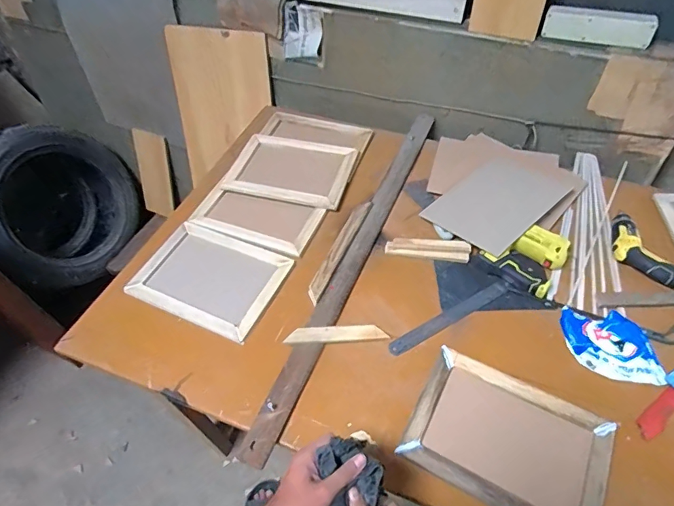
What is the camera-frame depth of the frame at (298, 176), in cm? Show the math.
Edges: (236, 159), (348, 181)
Real size across the line of sight ≈ 29.0 cm
Apparent size = √((348 - 236)² + (181 - 159)²) = 114 px
Focal length ≈ 430 px
Depth = focal length · real size / apparent size = 430 · 29.0 / 114 = 109.4 cm
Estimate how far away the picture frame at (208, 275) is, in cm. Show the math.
Edges: (123, 291), (294, 261)
Real size across the line of sight ≈ 36.8 cm
Apparent size = √((294 - 123)² + (291 - 261)²) = 174 px
Depth = focal length · real size / apparent size = 430 · 36.8 / 174 = 90.9 cm
